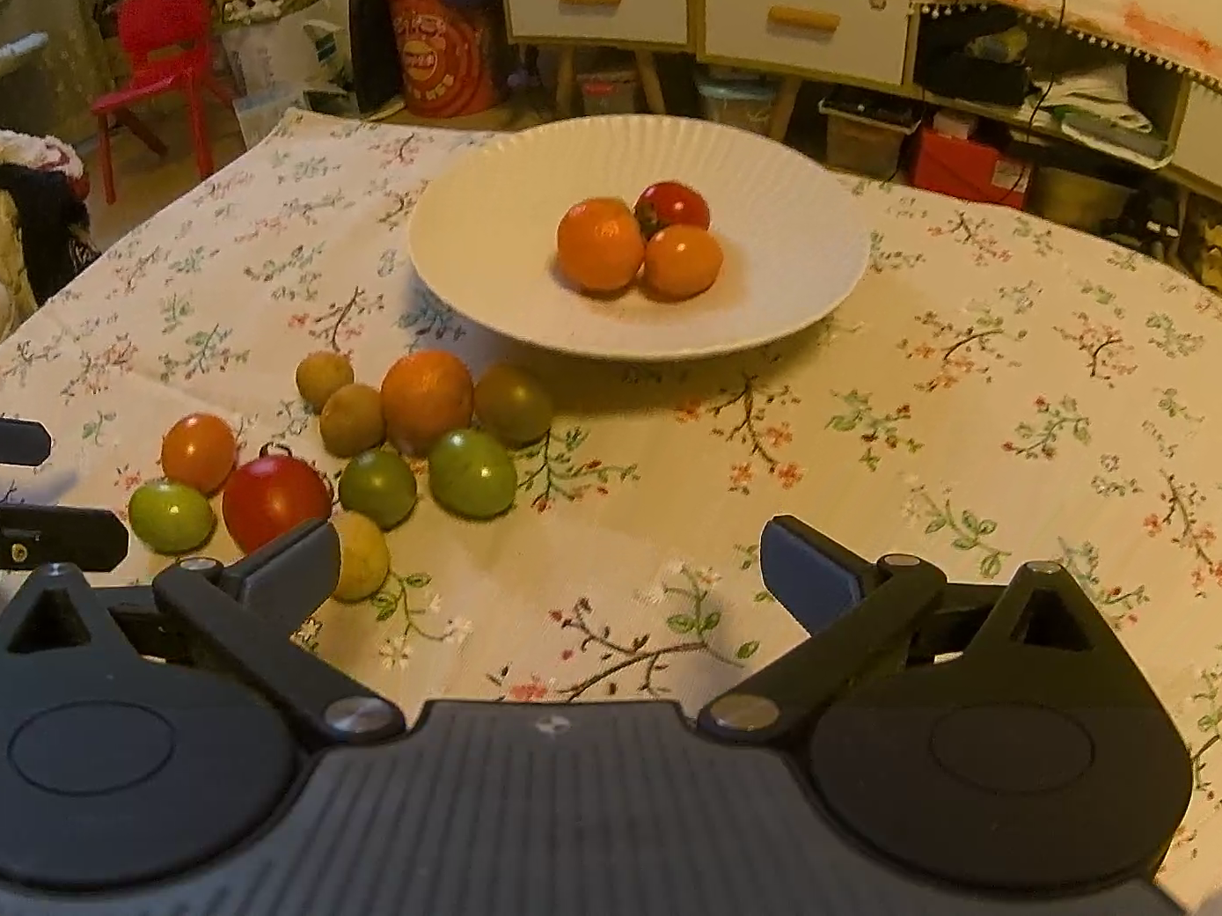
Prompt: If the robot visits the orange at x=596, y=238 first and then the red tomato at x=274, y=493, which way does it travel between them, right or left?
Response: Left.

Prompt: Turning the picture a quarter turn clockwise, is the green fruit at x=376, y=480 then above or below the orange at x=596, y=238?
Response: Above.

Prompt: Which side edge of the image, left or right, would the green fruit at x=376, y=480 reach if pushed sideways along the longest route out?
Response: Right.

